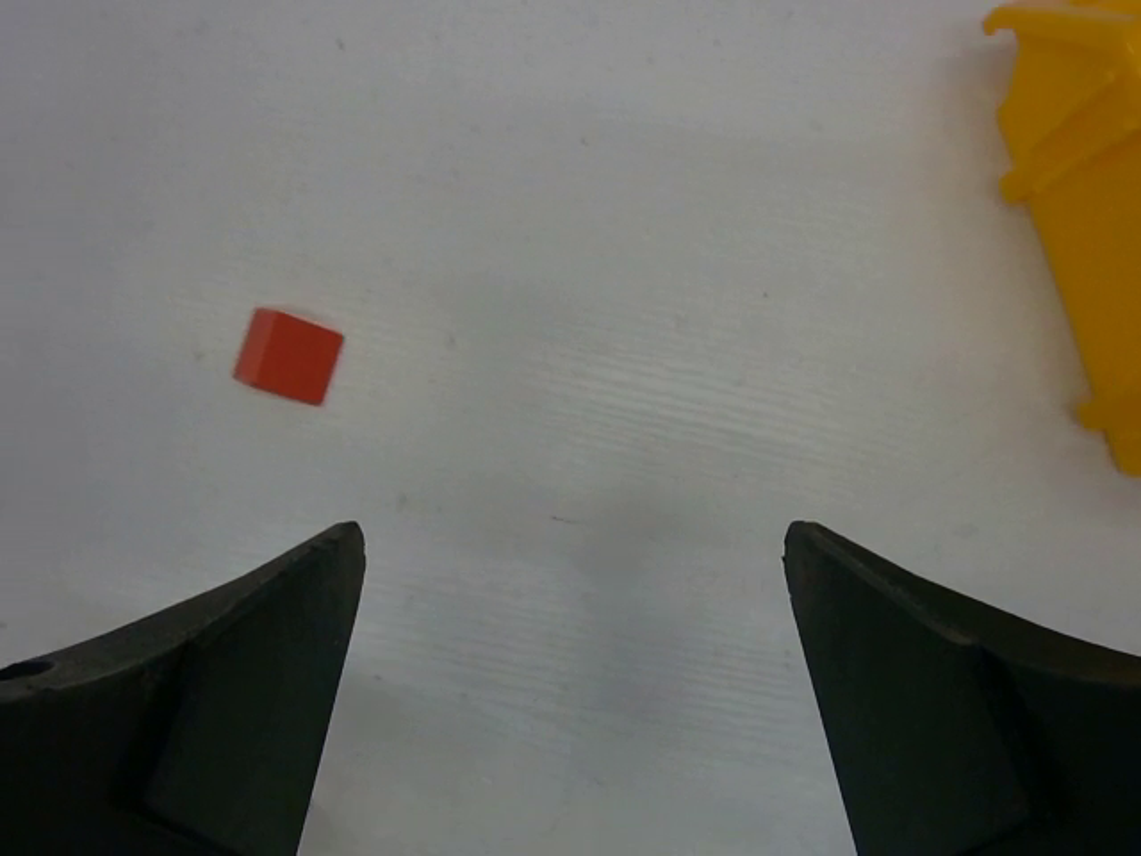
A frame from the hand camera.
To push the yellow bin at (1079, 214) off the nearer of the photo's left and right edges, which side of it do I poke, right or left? Left
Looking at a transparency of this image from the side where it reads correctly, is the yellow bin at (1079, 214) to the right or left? Right
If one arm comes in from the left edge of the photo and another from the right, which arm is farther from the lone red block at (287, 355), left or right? Right
